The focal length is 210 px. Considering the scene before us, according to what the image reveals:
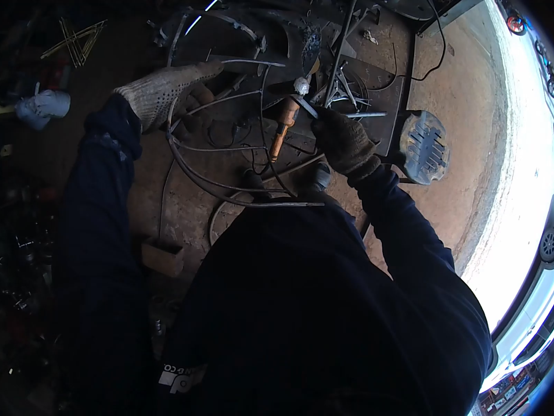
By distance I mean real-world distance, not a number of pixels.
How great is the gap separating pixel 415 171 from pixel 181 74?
904 mm

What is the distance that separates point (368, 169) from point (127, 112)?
350 millimetres

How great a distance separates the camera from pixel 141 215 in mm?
1432

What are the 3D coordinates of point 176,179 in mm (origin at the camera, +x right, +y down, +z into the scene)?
(-666, -193, 1299)

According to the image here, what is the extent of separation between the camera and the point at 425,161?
0.76 metres

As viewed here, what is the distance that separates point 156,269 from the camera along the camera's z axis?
127.0 centimetres

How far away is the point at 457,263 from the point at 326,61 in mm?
2327

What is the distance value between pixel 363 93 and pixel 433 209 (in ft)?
3.93

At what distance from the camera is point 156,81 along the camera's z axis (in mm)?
178

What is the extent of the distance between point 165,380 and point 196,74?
32.6 cm

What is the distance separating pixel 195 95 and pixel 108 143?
155mm

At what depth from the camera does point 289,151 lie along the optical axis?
1.20 m

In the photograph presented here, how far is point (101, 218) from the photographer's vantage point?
0.560 feet

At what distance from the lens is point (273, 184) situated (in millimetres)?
1275

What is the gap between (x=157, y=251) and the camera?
1318 millimetres

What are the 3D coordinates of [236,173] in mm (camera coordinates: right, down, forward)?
(-236, -204, 1242)

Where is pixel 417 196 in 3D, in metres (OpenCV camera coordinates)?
(0.972, -0.083, 1.237)

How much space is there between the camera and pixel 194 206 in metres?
1.35
